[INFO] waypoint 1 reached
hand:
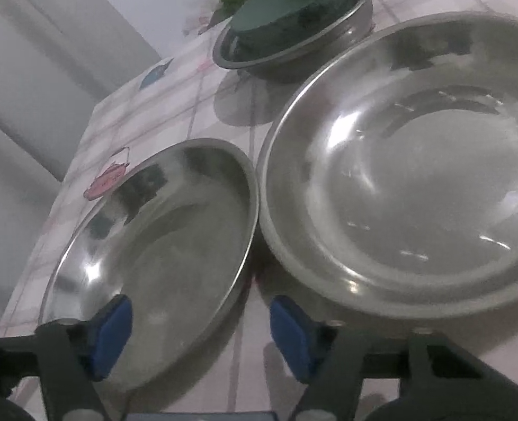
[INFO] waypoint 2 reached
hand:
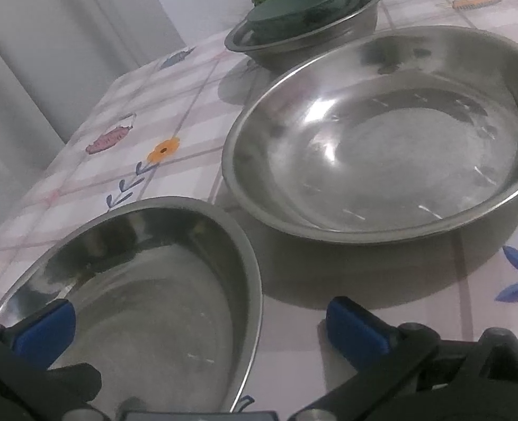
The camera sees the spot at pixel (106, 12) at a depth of 1.574 m.
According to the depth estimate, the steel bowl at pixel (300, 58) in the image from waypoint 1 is 0.280 m from the camera.
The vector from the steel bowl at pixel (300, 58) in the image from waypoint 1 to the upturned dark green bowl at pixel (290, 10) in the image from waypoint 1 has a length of 0.045 m.
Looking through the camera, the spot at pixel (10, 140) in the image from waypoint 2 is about 1.180 m away.
